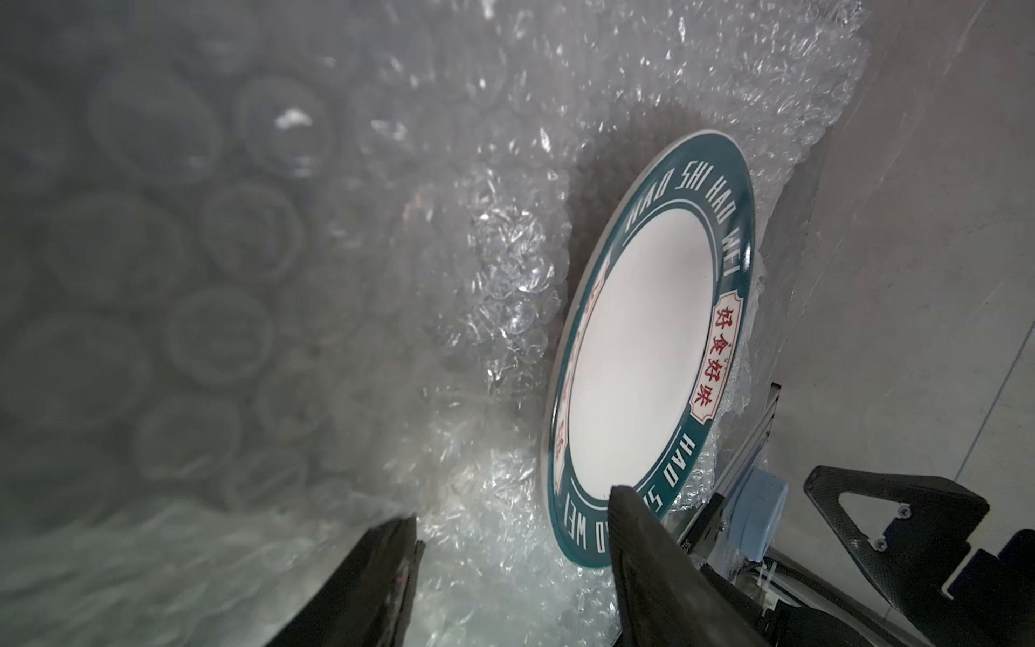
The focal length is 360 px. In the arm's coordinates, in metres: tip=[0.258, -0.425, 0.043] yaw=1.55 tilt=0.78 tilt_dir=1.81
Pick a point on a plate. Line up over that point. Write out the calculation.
Plate: pixel (652, 327)
Spot straight below the gripper: (468, 478)
Gap right in the picture ~ 0.105 m
Gap up in the picture ~ 0.022 m
Picture right, in the arm's axes = (cos(yaw), sin(yaw)) = (cos(1.55), sin(1.55)) = (0.021, 1.000)
Picture up, in the arm's axes = (-sin(yaw), cos(yaw)) = (-1.000, 0.021)
Move = gap right * picture right + gap up * picture up = 0.105 * (0.021, 1.000) + 0.022 * (-1.000, 0.021) = (-0.020, 0.105) m
New position = tip + move = (0.258, -0.425) + (-0.020, 0.105) = (0.238, -0.320) m
Length of the move = sqrt((-0.020)**2 + 0.105**2) = 0.107 m
Lined up already (within 0.02 m)? 0.107 >= 0.02, so no
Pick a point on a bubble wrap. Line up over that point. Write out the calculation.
Bubble wrap: pixel (310, 194)
Spot straight below the gripper: (468, 478)
Gap right in the picture ~ -0.033 m
Gap up in the picture ~ 0.076 m
Picture right, in the arm's axes = (cos(yaw), sin(yaw)) = (cos(1.55), sin(1.55)) = (0.021, 1.000)
Picture up, in the arm's axes = (-sin(yaw), cos(yaw)) = (-1.000, 0.021)
Move = gap right * picture right + gap up * picture up = -0.033 * (0.021, 1.000) + 0.076 * (-1.000, 0.021) = (-0.077, -0.031) m
New position = tip + move = (0.258, -0.425) + (-0.077, -0.031) = (0.181, -0.456) m
Length of the move = sqrt((-0.077)**2 + (-0.031)**2) = 0.083 m
Lined up already (within 0.02 m)? 0.083 >= 0.02, so no
